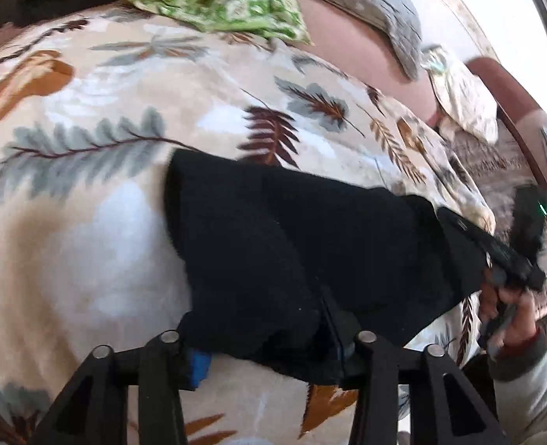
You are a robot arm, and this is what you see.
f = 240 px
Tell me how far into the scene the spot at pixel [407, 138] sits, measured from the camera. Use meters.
0.479
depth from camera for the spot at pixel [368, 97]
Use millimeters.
475
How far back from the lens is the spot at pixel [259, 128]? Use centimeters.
22.1
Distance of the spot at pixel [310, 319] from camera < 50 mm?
no
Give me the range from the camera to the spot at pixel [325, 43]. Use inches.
19.0
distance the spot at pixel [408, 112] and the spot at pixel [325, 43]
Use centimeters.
33.0
